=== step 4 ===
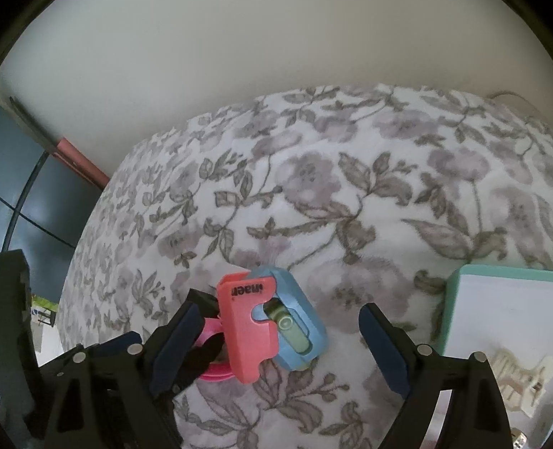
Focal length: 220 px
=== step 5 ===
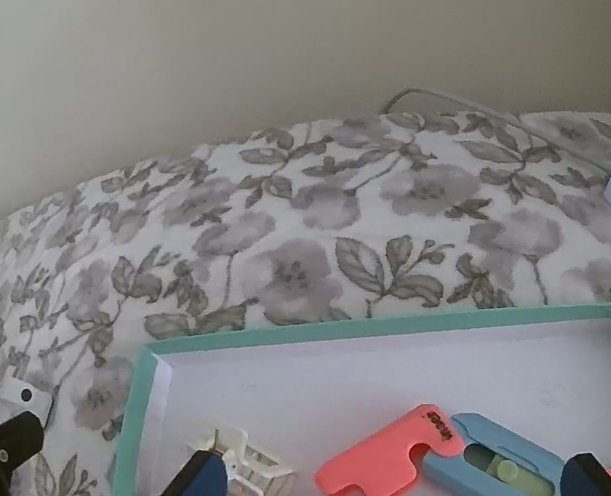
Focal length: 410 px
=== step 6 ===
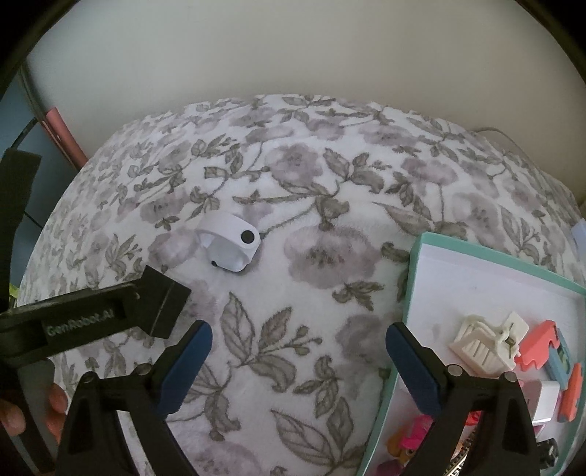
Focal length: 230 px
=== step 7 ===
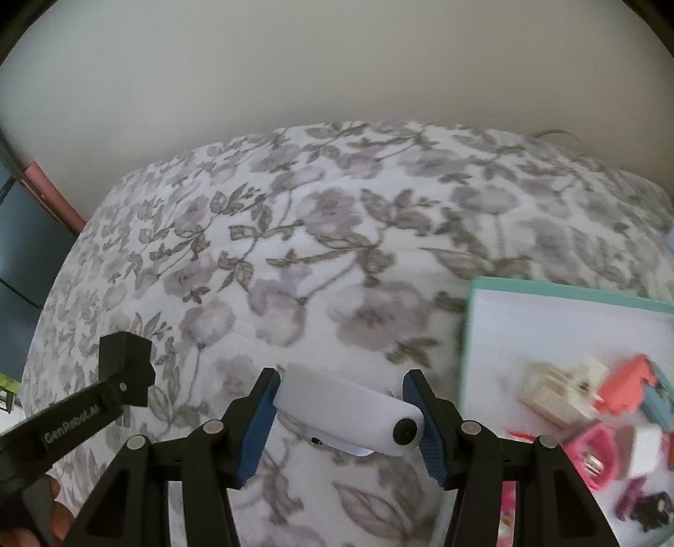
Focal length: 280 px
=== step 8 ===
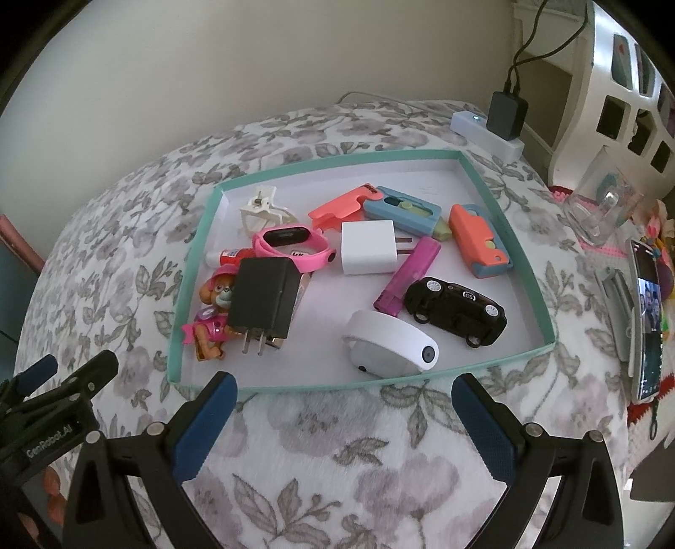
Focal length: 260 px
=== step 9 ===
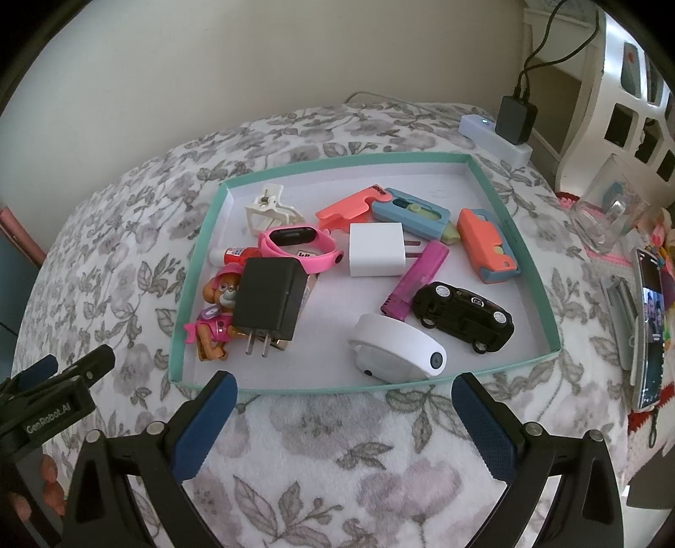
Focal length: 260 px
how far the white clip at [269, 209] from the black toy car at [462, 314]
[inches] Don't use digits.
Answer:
Seven inches
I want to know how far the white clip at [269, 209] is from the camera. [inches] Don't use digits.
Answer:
Eight inches
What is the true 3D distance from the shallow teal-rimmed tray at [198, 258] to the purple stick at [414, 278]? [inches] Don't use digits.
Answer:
Eight inches
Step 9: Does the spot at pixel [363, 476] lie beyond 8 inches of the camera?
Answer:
No
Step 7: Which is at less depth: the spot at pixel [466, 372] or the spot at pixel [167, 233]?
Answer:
The spot at pixel [466, 372]
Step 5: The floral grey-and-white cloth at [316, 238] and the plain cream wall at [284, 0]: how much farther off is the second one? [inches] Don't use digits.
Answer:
Three inches
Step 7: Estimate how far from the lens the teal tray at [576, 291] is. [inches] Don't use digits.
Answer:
Six inches
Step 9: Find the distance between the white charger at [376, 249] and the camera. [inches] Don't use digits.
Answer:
Eight inches
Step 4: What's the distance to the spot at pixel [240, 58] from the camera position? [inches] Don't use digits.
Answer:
Thirteen inches
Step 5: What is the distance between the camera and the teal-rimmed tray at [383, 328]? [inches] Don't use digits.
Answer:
Eight inches
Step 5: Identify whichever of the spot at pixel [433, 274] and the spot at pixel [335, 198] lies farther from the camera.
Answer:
The spot at pixel [335, 198]
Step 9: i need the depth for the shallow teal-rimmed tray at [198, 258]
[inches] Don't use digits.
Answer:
Nine inches
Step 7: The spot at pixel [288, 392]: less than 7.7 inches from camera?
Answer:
Yes
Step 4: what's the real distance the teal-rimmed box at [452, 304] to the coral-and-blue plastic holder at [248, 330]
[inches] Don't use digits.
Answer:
Five inches
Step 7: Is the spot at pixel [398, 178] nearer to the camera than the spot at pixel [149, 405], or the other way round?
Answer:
The spot at pixel [149, 405]
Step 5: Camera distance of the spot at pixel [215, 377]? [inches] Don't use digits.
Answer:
Ten inches
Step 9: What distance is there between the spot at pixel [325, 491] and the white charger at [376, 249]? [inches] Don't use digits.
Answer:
Seven inches
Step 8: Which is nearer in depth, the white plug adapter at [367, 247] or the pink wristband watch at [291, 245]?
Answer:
The white plug adapter
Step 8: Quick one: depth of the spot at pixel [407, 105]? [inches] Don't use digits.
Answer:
Fourteen inches
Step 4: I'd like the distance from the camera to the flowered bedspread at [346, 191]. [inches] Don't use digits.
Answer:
Seven inches
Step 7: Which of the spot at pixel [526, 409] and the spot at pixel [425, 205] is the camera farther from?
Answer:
The spot at pixel [425, 205]
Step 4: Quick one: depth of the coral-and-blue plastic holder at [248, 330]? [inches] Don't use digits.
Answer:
Four inches
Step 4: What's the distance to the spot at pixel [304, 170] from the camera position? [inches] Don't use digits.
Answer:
Nine inches
